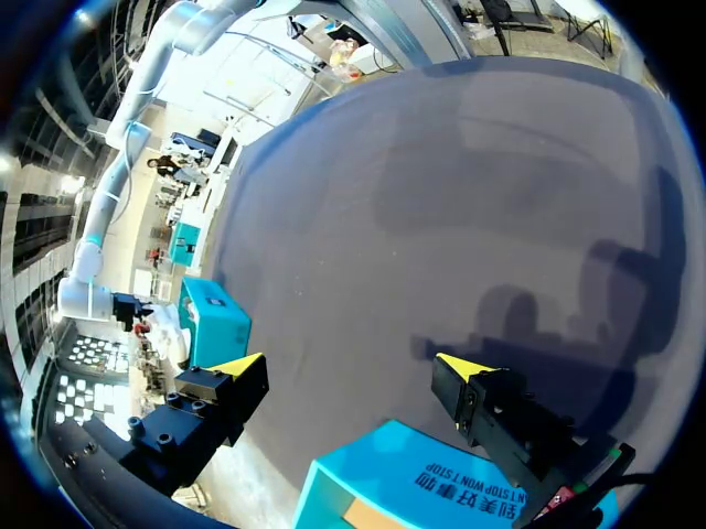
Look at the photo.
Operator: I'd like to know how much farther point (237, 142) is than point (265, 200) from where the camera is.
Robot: Along the optical axis, point (237, 142) lies beyond point (265, 200) by 263.4 centimetres.
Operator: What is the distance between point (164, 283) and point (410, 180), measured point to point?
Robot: Taking depth into account, point (164, 283) and point (410, 180) are 812.5 centimetres apart.
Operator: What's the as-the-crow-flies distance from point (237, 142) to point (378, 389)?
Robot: The estimated distance from point (378, 389) to point (237, 142) is 427.9 centimetres.
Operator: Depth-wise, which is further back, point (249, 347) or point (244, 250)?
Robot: Given point (249, 347) and point (244, 250), the farther one from the lens is point (244, 250).
